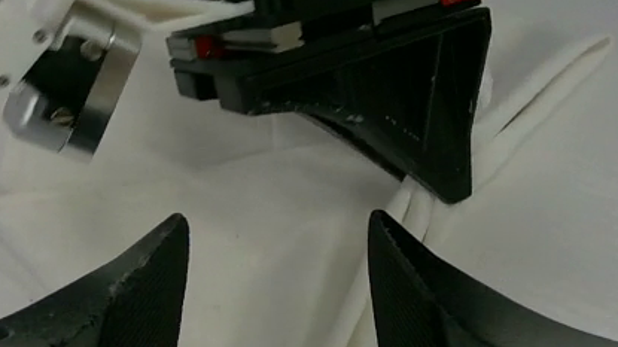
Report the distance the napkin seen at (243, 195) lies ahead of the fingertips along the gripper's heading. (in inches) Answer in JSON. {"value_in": 3.4}
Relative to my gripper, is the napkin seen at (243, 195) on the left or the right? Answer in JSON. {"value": "left"}
